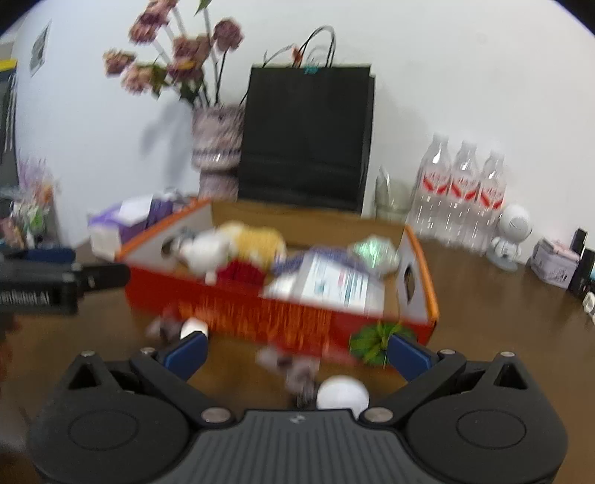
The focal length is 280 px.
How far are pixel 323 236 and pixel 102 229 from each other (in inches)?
14.12

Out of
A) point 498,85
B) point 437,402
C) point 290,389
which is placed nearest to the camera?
point 437,402

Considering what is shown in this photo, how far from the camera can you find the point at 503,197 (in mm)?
433

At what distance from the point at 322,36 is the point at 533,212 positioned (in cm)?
61.5

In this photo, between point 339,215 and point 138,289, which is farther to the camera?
point 339,215

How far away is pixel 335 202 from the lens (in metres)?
0.509

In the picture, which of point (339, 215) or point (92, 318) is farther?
point (339, 215)

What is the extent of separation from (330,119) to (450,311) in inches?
14.82

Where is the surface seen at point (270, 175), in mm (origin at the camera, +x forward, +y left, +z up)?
(534, 57, 187)

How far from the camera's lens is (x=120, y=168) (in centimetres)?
83.3

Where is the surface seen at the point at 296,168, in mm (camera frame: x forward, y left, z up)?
(511, 5, 193)

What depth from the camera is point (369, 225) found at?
40.4cm

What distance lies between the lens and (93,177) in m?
0.916

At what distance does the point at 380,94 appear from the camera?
47.8cm

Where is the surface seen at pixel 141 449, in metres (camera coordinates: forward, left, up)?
(0.039, 0.031, -0.036)

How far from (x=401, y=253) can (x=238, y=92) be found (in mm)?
545

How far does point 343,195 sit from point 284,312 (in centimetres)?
33.3

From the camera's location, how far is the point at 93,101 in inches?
29.15

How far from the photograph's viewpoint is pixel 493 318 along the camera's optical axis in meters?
0.320

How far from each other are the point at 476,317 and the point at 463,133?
0.382 meters

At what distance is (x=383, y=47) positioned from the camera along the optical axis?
0.421 meters

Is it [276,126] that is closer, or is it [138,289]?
[138,289]

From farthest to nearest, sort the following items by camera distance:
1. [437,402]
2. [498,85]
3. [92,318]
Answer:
[498,85], [92,318], [437,402]
